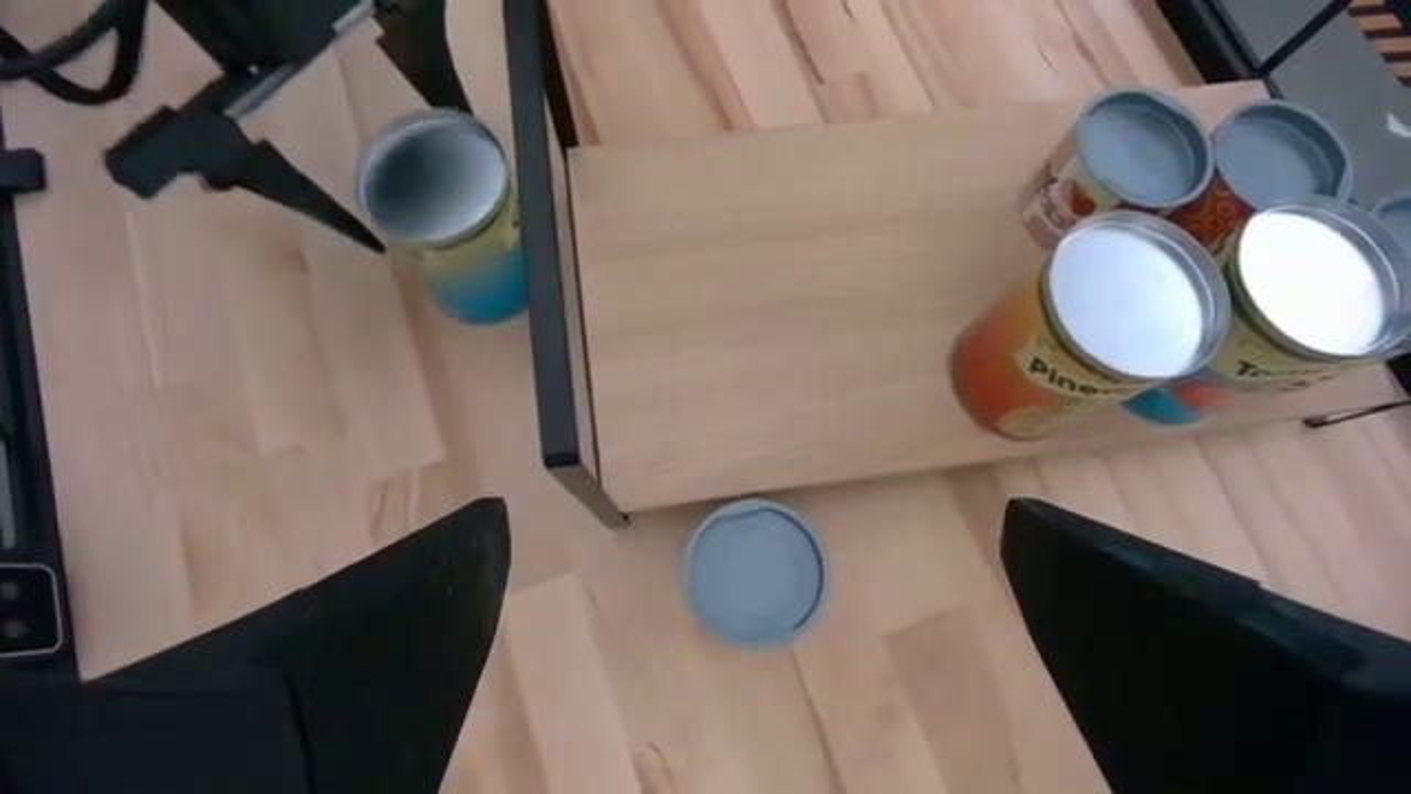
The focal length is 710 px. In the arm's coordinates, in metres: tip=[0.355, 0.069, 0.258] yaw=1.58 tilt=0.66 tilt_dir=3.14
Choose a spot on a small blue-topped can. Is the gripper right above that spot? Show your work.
Small blue-topped can: at (755, 570)
Spot straight below the gripper: (721, 584)
Offset right in the picture ≈ 0.015 m
Offset up in the picture ≈ 0.006 m
Picture right, in the arm's axes = (cos(yaw), sin(yaw)) = (cos(1.58), sin(1.58)) = (-0.009, 1.000)
Picture up, in the arm's axes = (-sin(yaw), cos(yaw)) = (-1.000, -0.009)
Move = offset right * picture right + offset up * picture up = 0.015 * (-0.009, 1.000) + 0.006 * (-1.000, -0.009) = (-0.006, 0.015) m
Goal = tip + move = (0.355, 0.069) + (-0.006, 0.015) = (0.349, 0.084) m
Length of the move = sqrt((-0.006)^2 + 0.015^2) = 0.016 m
Lined up (within 0.02 m)? 0.016 < 0.02, so yes
